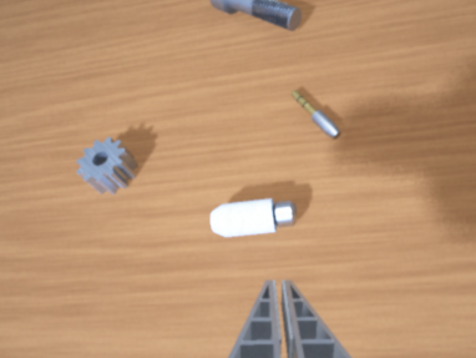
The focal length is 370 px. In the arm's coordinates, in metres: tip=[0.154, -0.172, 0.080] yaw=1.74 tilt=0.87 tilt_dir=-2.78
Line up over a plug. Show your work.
Plug: at (253, 217)
Spot straight below the gripper: (301, 327)
Offset right in the image ≈ -0.023 m
Offset up in the image ≈ 0.061 m
Image right, in the arm's axes = (cos(yaw), sin(yaw)) = (cos(1.74), sin(1.74)) = (-0.168, 0.986)
Image up, in the arm's axes = (-sin(yaw), cos(yaw)) = (-0.986, -0.168)
Move = offset right * image right + offset up * image up = -0.023 * (-0.168, 0.986) + 0.061 * (-0.986, -0.168) = (-0.056, -0.033) m
New position = tip + move = (0.154, -0.172) + (-0.056, -0.033) = (0.098, -0.205) m
Length of the move = sqrt((-0.056)^2 + (-0.033)^2) = 0.065 m
Lined up before the move (within 0.02 m)? 0.065 >= 0.02, so no
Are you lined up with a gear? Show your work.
Gear: at (111, 170)
Spot straight below the gripper: (301, 327)
Offset right in the image ≈ -0.126 m
Offset up in the image ≈ 0.107 m
Image right, in the arm's axes = (cos(yaw), sin(yaw)) = (cos(1.74), sin(1.74)) = (-0.168, 0.986)
Image up, in the arm's axes = (-sin(yaw), cos(yaw)) = (-0.986, -0.168)
Move = offset right * image right + offset up * image up = -0.126 * (-0.168, 0.986) + 0.107 * (-0.986, -0.168) = (-0.084, -0.142) m
New position = tip + move = (0.154, -0.172) + (-0.084, -0.142) = (0.070, -0.314) m
Length of the move = sqrt((-0.084)^2 + (-0.142)^2) = 0.165 m
Lined up (within 0.02 m)? 0.165 >= 0.02, so no
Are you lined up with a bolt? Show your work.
Bolt: at (251, 3)
Spot straight below the gripper: (301, 327)
Offset right in the image ≈ -0.023 m
Offset up in the image ≈ 0.267 m
Image right, in the arm's axes = (cos(yaw), sin(yaw)) = (cos(1.74), sin(1.74)) = (-0.168, 0.986)
Image up, in the arm's axes = (-sin(yaw), cos(yaw)) = (-0.986, -0.168)
Move = offset right * image right + offset up * image up = -0.023 * (-0.168, 0.986) + 0.267 * (-0.986, -0.168) = (-0.259, -0.068) m
New position = tip + move = (0.154, -0.172) + (-0.259, -0.068) = (-0.105, -0.240) m
Length of the move = sqrt((-0.259)^2 + (-0.068)^2) = 0.268 m
Lined up (within 0.02 m)? 0.268 >= 0.02, so no
